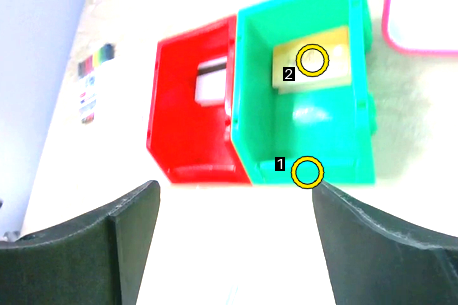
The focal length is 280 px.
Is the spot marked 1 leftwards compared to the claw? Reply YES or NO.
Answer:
NO.
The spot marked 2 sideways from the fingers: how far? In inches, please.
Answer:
Right: 3.2 in.
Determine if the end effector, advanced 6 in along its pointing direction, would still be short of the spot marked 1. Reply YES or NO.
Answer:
NO.
